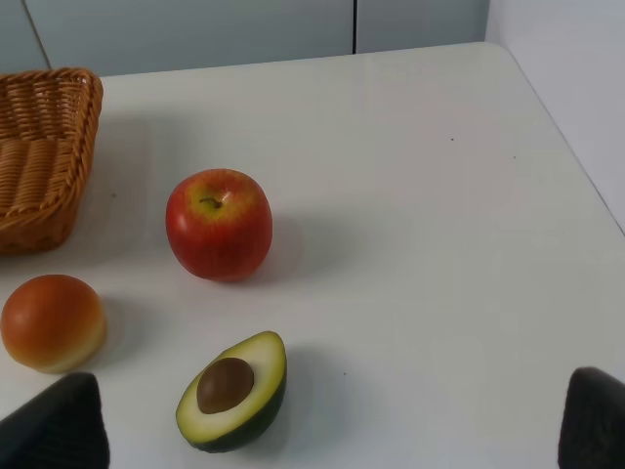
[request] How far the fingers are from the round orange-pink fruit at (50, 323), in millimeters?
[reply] 321 millimeters
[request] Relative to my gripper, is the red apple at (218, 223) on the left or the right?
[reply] Left
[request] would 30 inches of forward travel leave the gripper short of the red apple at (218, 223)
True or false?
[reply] False
